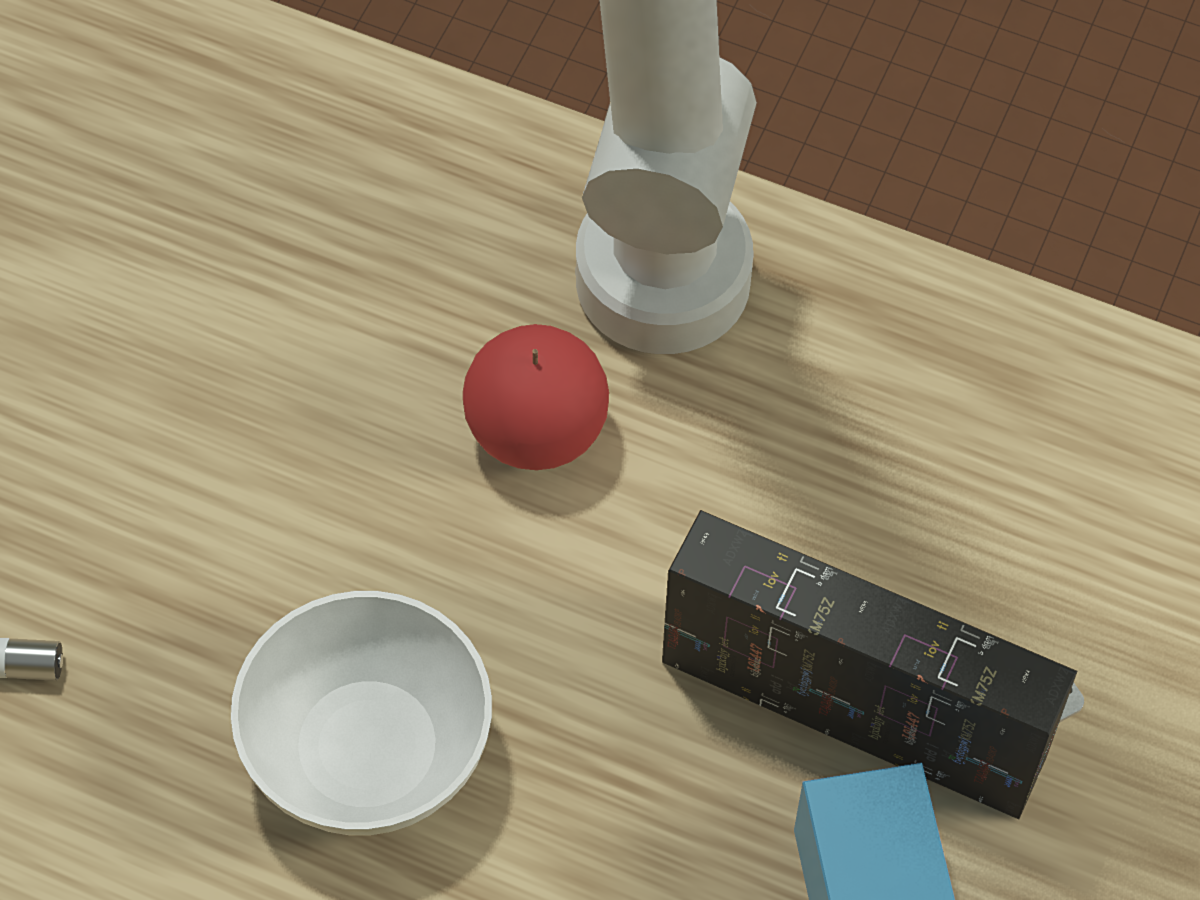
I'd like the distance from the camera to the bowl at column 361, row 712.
Approximately 1.33 m.

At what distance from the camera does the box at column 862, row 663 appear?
About 1.26 m.

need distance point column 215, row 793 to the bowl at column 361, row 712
I get 0.08 m.

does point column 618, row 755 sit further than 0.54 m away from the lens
yes

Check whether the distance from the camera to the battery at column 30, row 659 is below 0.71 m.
no

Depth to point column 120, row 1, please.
Roughly 1.54 m from the viewpoint.

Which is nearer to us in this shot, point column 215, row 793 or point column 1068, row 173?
Point column 215, row 793, it seems.

